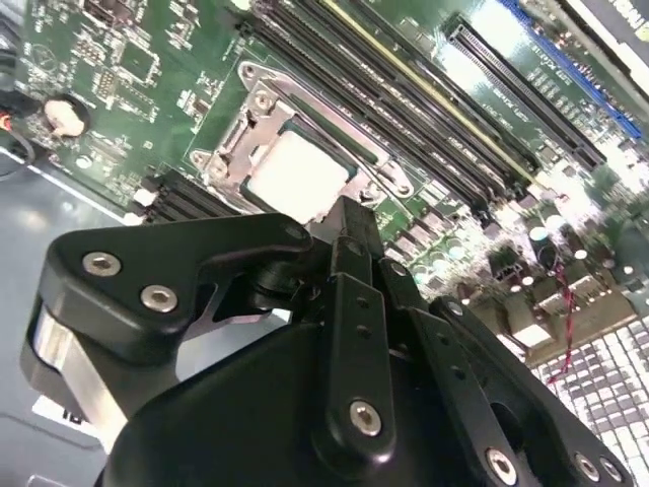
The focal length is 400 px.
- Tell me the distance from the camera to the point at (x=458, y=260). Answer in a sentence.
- I'd say 232mm.
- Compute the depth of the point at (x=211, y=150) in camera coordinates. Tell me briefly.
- Estimated at 212mm.
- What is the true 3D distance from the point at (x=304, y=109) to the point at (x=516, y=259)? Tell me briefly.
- Roughly 142mm.
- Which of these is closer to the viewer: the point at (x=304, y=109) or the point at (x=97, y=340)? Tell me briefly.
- Closer: the point at (x=97, y=340)
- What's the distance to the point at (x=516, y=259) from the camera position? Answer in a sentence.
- The depth is 224mm.
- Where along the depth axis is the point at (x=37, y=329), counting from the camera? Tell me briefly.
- Somewhere near 73mm.
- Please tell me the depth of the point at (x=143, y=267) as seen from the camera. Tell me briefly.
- Depth: 75mm.
